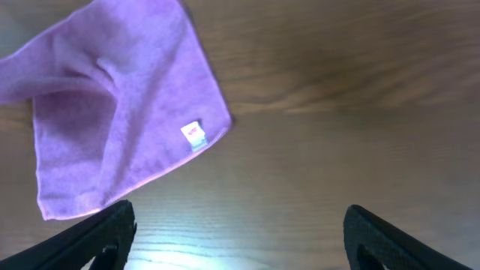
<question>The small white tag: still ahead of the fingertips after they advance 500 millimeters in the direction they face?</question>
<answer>no</answer>
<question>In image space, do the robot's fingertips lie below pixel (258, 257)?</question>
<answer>No.</answer>
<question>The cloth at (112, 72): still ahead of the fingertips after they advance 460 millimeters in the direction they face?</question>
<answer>no</answer>
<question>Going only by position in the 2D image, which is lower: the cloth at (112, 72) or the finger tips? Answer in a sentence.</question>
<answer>The finger tips are lower in the 2D image.</answer>
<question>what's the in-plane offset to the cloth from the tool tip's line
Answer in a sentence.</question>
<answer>Jog 165 millimeters left and 13 millimeters up.</answer>
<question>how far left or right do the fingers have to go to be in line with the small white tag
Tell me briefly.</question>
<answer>Should be 59 millimeters left.</answer>
